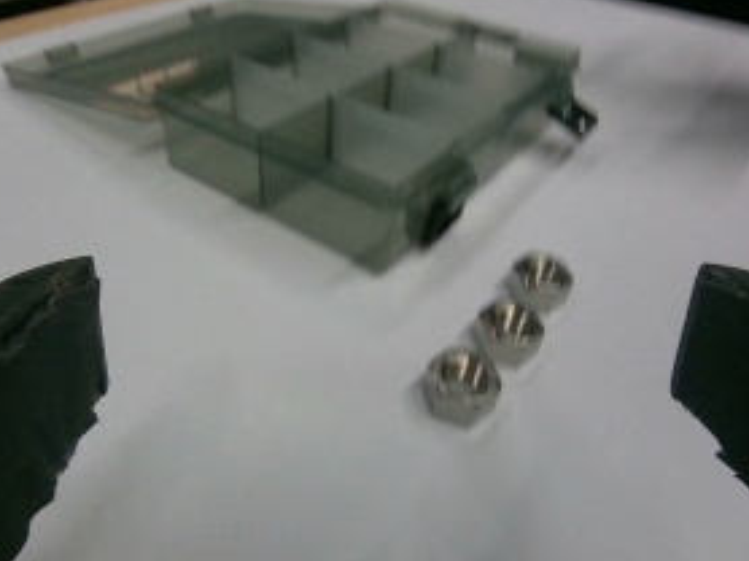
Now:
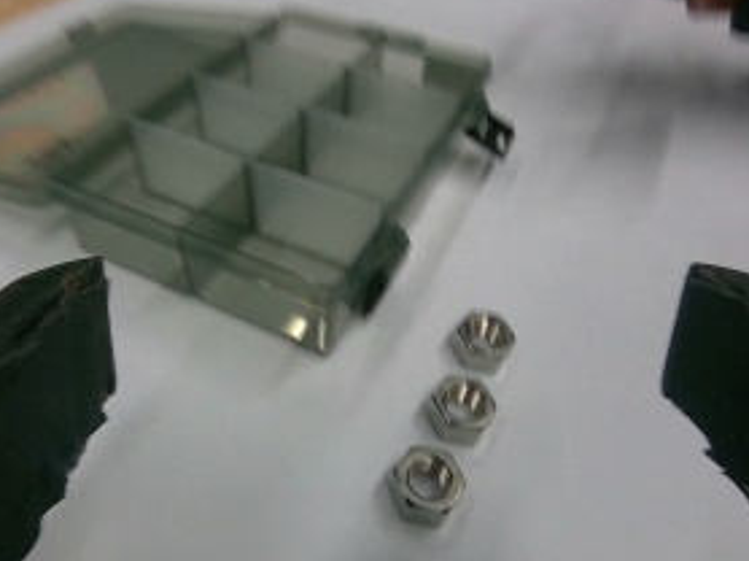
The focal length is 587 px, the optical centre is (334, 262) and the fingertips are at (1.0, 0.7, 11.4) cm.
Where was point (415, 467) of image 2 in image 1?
[451, 363]
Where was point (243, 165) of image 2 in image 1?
[328, 97]
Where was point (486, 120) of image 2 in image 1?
[569, 105]
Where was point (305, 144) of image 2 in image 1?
[390, 95]
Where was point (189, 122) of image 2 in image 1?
[284, 75]
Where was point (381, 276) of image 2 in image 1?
[444, 204]
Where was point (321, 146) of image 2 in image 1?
[405, 101]
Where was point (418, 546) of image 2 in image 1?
[447, 442]
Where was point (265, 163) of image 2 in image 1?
[348, 97]
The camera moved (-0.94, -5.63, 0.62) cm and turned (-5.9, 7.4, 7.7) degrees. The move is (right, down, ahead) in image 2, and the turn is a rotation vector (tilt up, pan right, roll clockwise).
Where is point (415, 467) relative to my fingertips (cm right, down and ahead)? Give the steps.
Match in image 1: (451, 363)
Lens distortion: small
Corrected for the turn = (451, 363) rotated by (5.9, -7.4, -7.7) degrees = (381, 289)
Parallax in y = 289 - 467 = -178 px
Pixels from centre = 289 - 262 = 27 px
Depth = (focal length * move down - pixels from centre * move ahead) / parallax = (587 * (-5.63) - 27 * 0.62) / (-178) = (-3304.81 - 16.74) / (-178) = -3321.55 / (-178) = 18.7 cm
Right of the camera = (x - centre x) * depth / focal length = (415 - 334) * 18.7 / 587 = 2.6 cm
Down from the camera = (y - centre y) * depth / focal length = (467 - 262) * 18.7 / 587 = 6.5 cm
From the fingertips = (right, down, depth) - fingertips = (2.6, 6.5, 18.7) - (1.0, 0.7, 11.4) = (1.6, 5.8, 7.3) cm
Between the fingers? no
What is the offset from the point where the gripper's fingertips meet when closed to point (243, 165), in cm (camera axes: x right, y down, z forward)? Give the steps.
Match in image 1: (328, 97)
Lens distortion: small
Corrected for the turn = (328, 97) rotated by (5.9, -7.4, -7.7) degrees = (223, 35)
Parallax in y = 35 - 165 = -130 px
Pixels from centre = 35 - 262 = -227 px
Depth = (focal length * move down - pixels from centre * move ahead) / parallax = (587 * (-5.63) - (-227) * 0.62) / (-130) = (-3304.81 - (-140.74)) / (-130) = -3164.07 / (-130) = 24.3 cm
Right of the camera = (x - centre x) * depth / focal length = (243 - 334) * 24.3 / 587 = -3.8 cm
Down from the camera = (y - centre y) * depth / focal length = (165 - 262) * 24.3 / 587 = -4.0 cm
From the fingertips = (right, down, depth) - fingertips = (-3.8, -4.0, 24.3) - (1.0, 0.7, 11.4) = (-4.8, -4.7, 12.9) cm
Between the fingers? no
